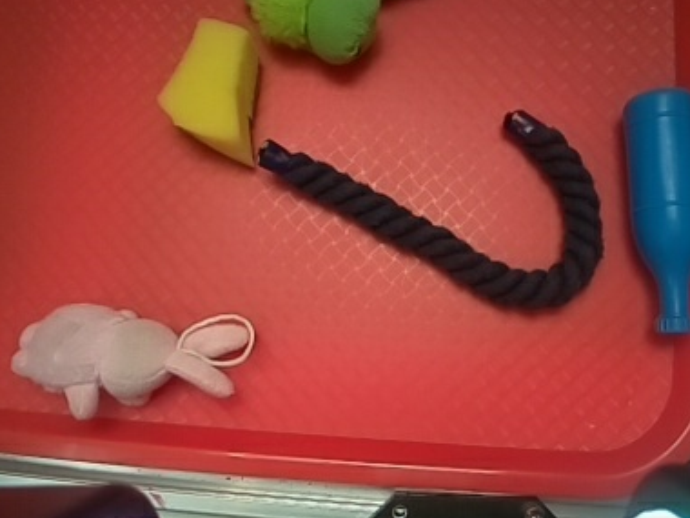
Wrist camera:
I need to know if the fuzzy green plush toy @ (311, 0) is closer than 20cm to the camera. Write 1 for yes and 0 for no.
0
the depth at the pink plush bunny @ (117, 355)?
around 27.2cm
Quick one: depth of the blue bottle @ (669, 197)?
around 27.3cm
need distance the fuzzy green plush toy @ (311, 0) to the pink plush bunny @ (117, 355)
around 19.1cm
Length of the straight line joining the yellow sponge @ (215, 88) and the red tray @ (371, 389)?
around 16.3cm
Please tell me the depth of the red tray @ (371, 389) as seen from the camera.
around 28.7cm
